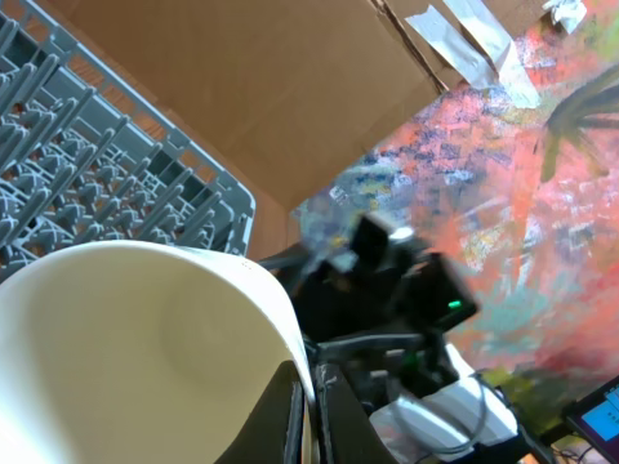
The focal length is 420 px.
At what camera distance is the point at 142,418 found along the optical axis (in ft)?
0.44

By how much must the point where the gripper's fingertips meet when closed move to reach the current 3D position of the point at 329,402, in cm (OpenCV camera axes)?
(0.4, -0.5, -2.3)

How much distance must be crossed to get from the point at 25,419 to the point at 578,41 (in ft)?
3.30

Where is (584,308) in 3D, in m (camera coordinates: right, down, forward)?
(0.734, 0.205, 1.109)

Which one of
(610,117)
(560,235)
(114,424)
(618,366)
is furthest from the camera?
(618,366)

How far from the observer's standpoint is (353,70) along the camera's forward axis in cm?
83.3

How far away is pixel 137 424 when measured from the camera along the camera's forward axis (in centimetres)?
13.2

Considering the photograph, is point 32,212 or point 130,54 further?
point 130,54

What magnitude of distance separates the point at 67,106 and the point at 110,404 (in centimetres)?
50.9

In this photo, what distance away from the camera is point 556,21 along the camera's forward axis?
78.6 centimetres

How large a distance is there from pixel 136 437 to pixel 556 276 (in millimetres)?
1158

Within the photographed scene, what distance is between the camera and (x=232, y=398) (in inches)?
5.65

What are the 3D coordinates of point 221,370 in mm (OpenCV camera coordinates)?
(-31, 49, 146)

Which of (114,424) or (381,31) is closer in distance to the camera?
(114,424)

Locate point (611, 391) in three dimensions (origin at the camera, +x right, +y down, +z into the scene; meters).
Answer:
(0.833, 0.439, 1.142)

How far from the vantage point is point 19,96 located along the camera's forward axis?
0.51 meters

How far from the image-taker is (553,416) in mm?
1340

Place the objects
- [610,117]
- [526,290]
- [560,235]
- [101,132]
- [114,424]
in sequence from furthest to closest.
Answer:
[526,290], [560,235], [610,117], [101,132], [114,424]

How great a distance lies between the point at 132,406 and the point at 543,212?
1044 millimetres

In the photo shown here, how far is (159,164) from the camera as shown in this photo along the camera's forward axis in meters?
0.62

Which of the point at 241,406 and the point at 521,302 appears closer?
the point at 241,406

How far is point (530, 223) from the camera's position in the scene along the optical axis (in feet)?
3.26

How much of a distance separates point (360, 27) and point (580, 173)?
587 mm

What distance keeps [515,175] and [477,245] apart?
0.617ft

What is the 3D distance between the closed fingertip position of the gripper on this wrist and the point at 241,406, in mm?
57

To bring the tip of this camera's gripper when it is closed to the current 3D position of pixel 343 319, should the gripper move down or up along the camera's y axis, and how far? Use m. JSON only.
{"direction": "down", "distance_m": 0.042}

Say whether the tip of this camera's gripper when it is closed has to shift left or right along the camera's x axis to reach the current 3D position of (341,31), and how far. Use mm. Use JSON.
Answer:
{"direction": "right", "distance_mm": 61}
